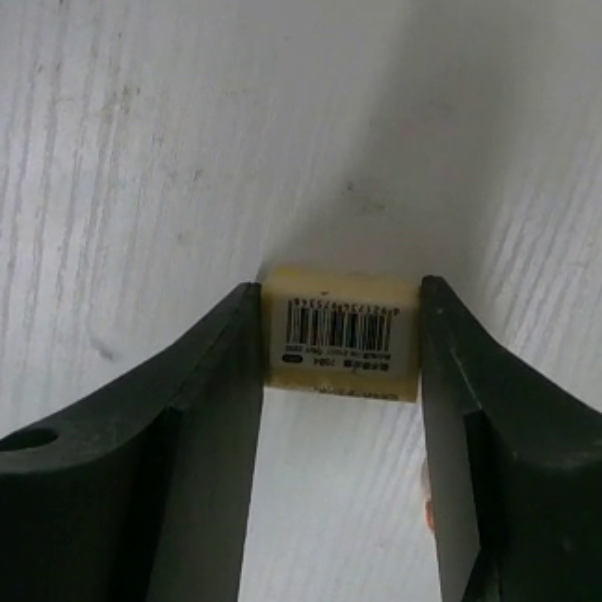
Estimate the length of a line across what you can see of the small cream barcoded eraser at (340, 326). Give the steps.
Actual size ≈ 2.3 cm
Edge pixels: (333, 393), (347, 273)
Apparent size = √((347 - 333)² + (393 - 273)²) = 121 px
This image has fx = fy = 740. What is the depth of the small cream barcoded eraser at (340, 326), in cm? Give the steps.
Depth = focal length · actual size / apparent size = 740 · 2.3 / 121 = 14.1 cm
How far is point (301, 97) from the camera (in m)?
0.140
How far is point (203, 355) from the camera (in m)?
0.103
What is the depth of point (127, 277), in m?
0.151
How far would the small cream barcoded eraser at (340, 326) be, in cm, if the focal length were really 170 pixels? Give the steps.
Depth = focal length · actual size / apparent size = 170 · 2.3 / 121 = 3.2 cm
